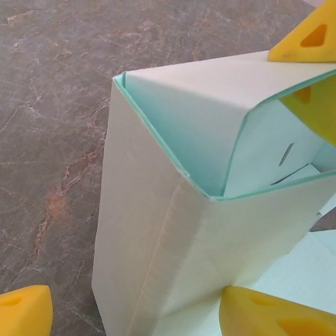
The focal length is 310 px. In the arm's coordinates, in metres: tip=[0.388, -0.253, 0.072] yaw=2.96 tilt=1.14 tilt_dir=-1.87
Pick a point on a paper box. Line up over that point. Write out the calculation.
Paper box: at (158, 233)
Going straight down, the gripper lands at: (135, 299)
Offset right in the picture ≈ -0.003 m
Offset up in the picture ≈ 0.004 m
Picture right, in the arm's axes = (cos(yaw), sin(yaw)) = (cos(2.96), sin(2.96)) = (-0.984, 0.181)
Picture up, in the arm's axes = (-sin(yaw), cos(yaw)) = (-0.181, -0.984)
Move = offset right * picture right + offset up * picture up = -0.003 * (-0.984, 0.181) + 0.004 * (-0.181, -0.984) = (0.002, -0.004) m
Target = tip + move = (0.388, -0.253) + (0.002, -0.004) = (0.390, -0.257) m
Length of the move = sqrt(0.002^2 + (-0.004)^2) = 0.004 m
Lined up already (within 0.02 m)? 0.004 < 0.02, so yes
